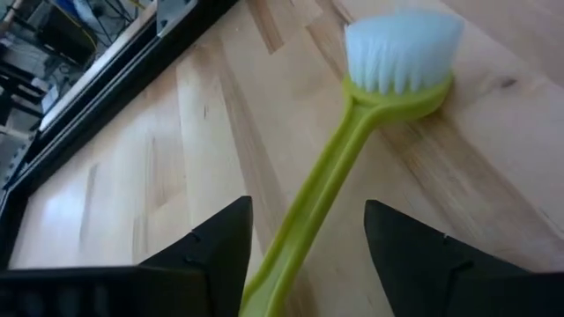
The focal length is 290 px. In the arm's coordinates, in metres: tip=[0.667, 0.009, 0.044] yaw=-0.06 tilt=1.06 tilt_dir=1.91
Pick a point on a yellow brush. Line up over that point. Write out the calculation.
Yellow brush: pixel (402, 44)
Spot straight below the gripper: (331, 223)
Gap right in the picture ~ 0.049 m
Gap up in the picture ~ 0.046 m
Picture right, in the arm's axes = (cos(yaw), sin(yaw)) = (cos(-0.06), sin(-0.06)) = (0.998, -0.060)
Picture up, in the arm's axes = (-sin(yaw), cos(yaw)) = (0.060, 0.998)
Move = gap right * picture right + gap up * picture up = 0.049 * (0.998, -0.060) + 0.046 * (0.060, 0.998) = (0.052, 0.043) m
Target = tip + move = (0.667, 0.009) + (0.052, 0.043) = (0.719, 0.052) m
Length of the move = sqrt(0.052**2 + 0.043**2) = 0.067 m
Lined up already (within 0.02 m)? 0.067 >= 0.02, so no
